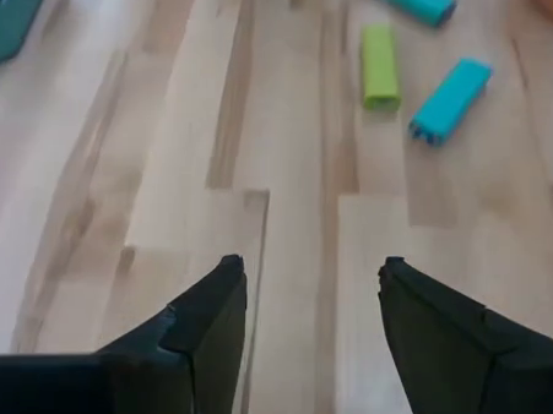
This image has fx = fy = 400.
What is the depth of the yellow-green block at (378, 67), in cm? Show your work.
True size ≈ 2.3 cm
Opposite edges: (363, 67), (395, 67)
Size in the image = 395 - 363 = 32 px
Distance from the camera = focal length * true size / size in the image = 400 * 2.3 / 32 = 28.7 cm
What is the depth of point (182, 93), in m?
0.306
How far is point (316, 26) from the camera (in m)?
0.335
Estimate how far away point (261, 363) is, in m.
0.208
